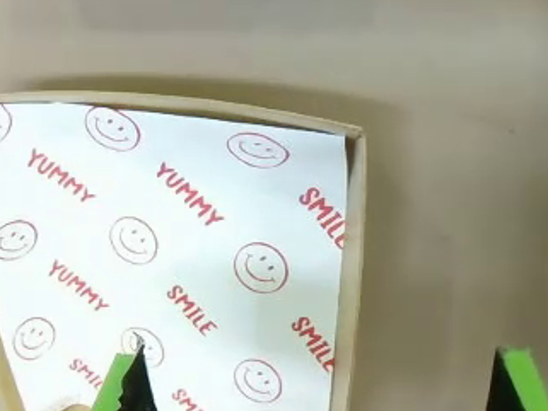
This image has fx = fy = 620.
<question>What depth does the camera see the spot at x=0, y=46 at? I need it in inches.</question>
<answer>8.2 inches</answer>
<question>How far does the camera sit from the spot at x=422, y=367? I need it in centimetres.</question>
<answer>19.4 centimetres</answer>
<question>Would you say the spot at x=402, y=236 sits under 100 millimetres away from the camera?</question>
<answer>no</answer>
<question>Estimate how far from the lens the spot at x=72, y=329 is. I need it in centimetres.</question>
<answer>22.5 centimetres</answer>
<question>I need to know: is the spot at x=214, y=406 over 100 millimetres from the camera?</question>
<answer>yes</answer>
